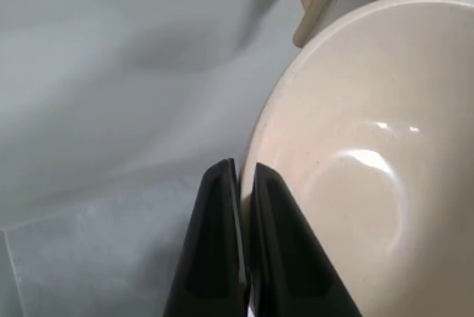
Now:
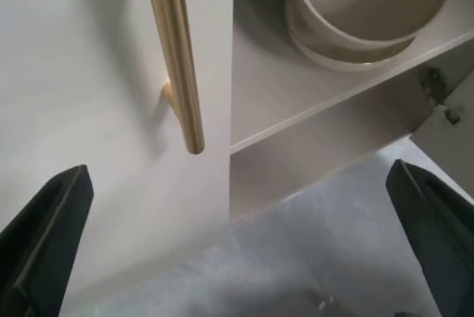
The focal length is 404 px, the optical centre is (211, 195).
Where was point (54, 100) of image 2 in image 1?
out of view
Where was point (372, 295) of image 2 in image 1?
hidden
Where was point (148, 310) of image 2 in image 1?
[145, 218]
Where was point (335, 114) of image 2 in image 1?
hidden
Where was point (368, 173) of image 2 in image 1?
hidden
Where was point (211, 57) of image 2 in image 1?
out of view
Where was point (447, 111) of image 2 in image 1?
out of view
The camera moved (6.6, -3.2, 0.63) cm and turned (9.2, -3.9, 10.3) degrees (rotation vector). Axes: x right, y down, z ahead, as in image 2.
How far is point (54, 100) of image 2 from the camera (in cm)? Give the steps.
Match in image 1: out of view, so can't triangulate
Depth ≈ 17.8 cm
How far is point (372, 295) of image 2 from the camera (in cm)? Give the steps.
Match in image 1: hidden, so can't triangulate
Depth ≈ 76.5 cm
